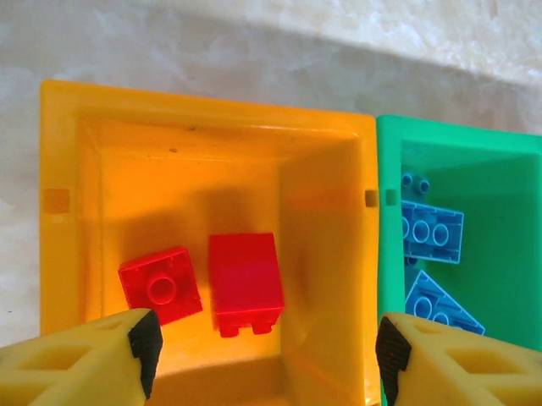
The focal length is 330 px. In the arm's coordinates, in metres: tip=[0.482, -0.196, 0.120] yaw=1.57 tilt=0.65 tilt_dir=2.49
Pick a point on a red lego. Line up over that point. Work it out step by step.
Red lego: pixel (247, 298)
Where the gripper would land: (212, 288)
Error right in the picture ≈ 0.015 m
Error up in the picture ≈ -0.004 m
Picture right, in the arm's axes = (cos(yaw), sin(yaw)) = (cos(1.57), sin(1.57)) = (0.001, 1.000)
Picture up, in the arm's axes = (-sin(yaw), cos(yaw)) = (-1.000, 0.001)
Move = error right · picture right + error up · picture up = 0.015 · (0.001, 1.000) + (-0.004) · (-1.000, 0.001) = (0.004, 0.015) m
New position = tip + move = (0.482, -0.196) + (0.004, 0.015) = (0.486, -0.181) m
Distance to move = √(0.004² + 0.015²) = 0.016 m
Lined up already (within 0.02 m)? 0.016 < 0.02, so yes
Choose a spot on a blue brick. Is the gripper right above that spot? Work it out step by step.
Blue brick: pixel (432, 228)
Where the gripper would land: (212, 288)
Error right in the picture ≈ 0.132 m
Error up in the picture ≈ 0.026 m
Picture right, in the arm's axes = (cos(yaw), sin(yaw)) = (cos(1.57), sin(1.57)) = (0.001, 1.000)
Picture up, in the arm's axes = (-sin(yaw), cos(yaw)) = (-1.000, 0.001)
Move = error right · picture right + error up · picture up = 0.132 · (0.001, 1.000) + 0.026 · (-1.000, 0.001) = (-0.026, 0.132) m
New position = tip + move = (0.482, -0.196) + (-0.026, 0.132) = (0.456, -0.064) m
Distance to move = √((-0.026)² + 0.132²) = 0.135 m
Lined up (within 0.02 m)? 0.135 ≥ 0.02, so no
